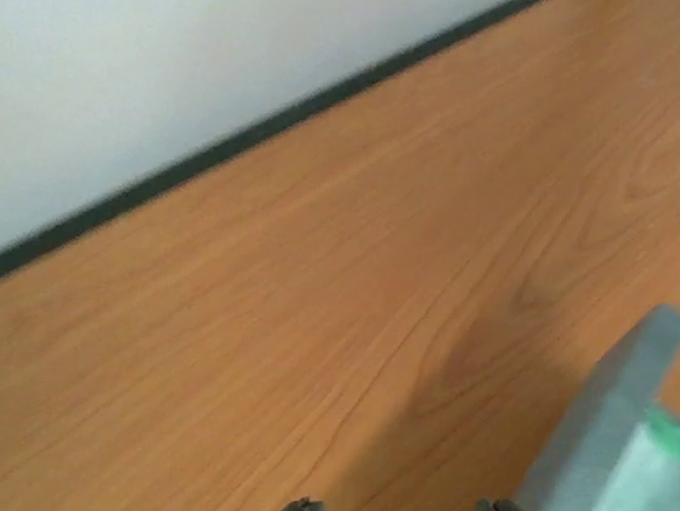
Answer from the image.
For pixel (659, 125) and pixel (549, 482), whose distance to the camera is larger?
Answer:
Pixel (659, 125)
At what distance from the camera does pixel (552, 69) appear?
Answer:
About 52.8 cm
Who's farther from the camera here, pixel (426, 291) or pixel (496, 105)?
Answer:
Pixel (496, 105)
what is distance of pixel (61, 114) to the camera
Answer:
About 35.6 cm
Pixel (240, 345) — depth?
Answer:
About 33.1 cm
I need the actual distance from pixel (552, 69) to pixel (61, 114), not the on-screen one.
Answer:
About 37.3 cm
